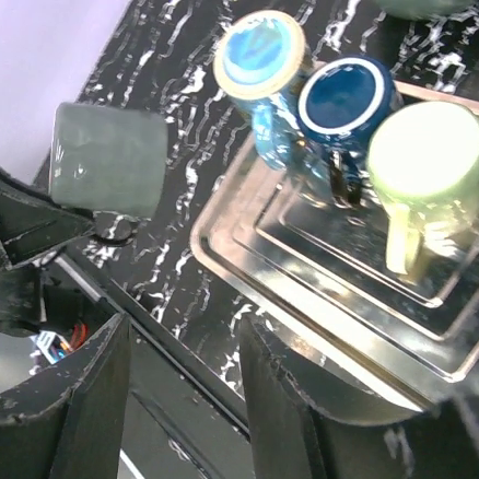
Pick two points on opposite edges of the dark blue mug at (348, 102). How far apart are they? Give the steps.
Actual span ≈ 13.1 cm
Opposite edges: (312, 185), (369, 58)
Apparent span = √((369 − 312)² + (185 − 58)²) = 139 px
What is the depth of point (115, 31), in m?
0.715
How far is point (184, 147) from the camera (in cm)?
56.6
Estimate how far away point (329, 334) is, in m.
0.405
